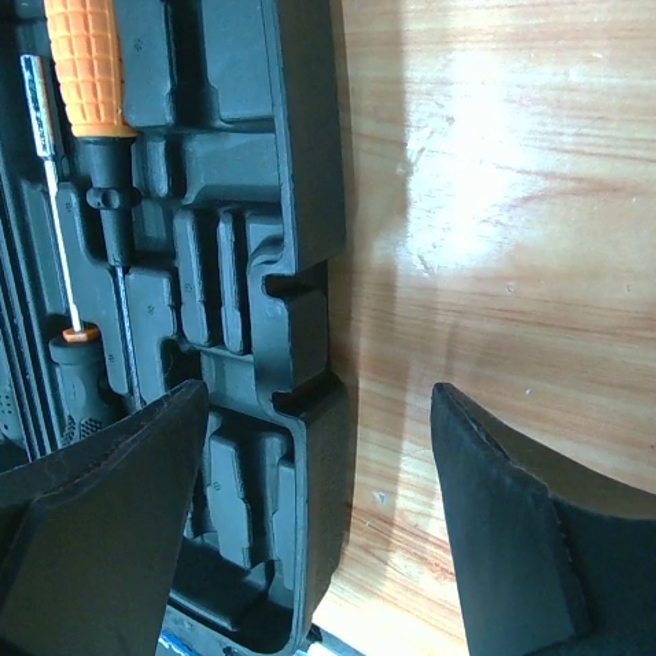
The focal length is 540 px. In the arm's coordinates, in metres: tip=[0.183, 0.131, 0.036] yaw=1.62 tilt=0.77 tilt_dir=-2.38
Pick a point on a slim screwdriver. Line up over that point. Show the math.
Slim screwdriver: at (84, 33)
Spot straight below the gripper: (365, 365)
Gap right in the picture: about -0.077 m
Gap up in the picture: about 0.098 m
Picture right, in the arm's axes = (cos(yaw), sin(yaw)) = (cos(1.62), sin(1.62)) = (-0.049, 0.999)
Picture up, in the arm's axes = (-sin(yaw), cos(yaw)) = (-0.999, -0.049)
Move = gap right * picture right + gap up * picture up = -0.077 * (-0.049, 0.999) + 0.098 * (-0.999, -0.049) = (-0.094, -0.082) m
Goal = tip + move = (0.183, 0.131) + (-0.094, -0.082) = (0.089, 0.049) m
Distance to move = sqrt((-0.094)^2 + (-0.082)^2) = 0.125 m
Lined up already (within 0.02 m)? 0.125 >= 0.02, so no
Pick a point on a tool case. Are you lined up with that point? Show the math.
Tool case: at (229, 106)
Spot straight below the gripper: (365, 365)
Gap right in the picture: about -0.026 m
Gap up in the picture: about 0.076 m
Picture right, in the arm's axes = (cos(yaw), sin(yaw)) = (cos(1.62), sin(1.62)) = (-0.049, 0.999)
Picture up, in the arm's axes = (-sin(yaw), cos(yaw)) = (-0.999, -0.049)
Move = gap right * picture right + gap up * picture up = -0.026 * (-0.049, 0.999) + 0.076 * (-0.999, -0.049) = (-0.075, -0.030) m
Goal = tip + move = (0.183, 0.131) + (-0.075, -0.030) = (0.108, 0.101) m
Distance to move = sqrt((-0.075)^2 + (-0.030)^2) = 0.081 m
Lined up (within 0.02 m)? 0.081 >= 0.02, so no
